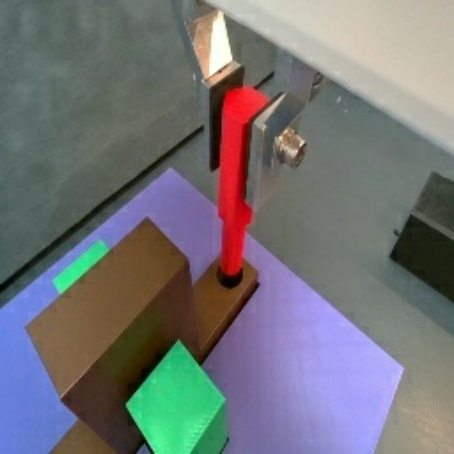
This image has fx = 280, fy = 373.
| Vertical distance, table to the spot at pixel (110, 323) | 13.2cm |
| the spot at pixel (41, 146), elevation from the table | 6.0cm |
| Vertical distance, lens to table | 22.8cm |
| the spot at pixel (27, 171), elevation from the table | 5.1cm |
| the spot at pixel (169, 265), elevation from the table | 13.2cm |
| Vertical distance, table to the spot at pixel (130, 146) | 2.7cm |
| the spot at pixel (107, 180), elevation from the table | 1.7cm |
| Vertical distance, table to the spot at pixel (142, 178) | 0.0cm |
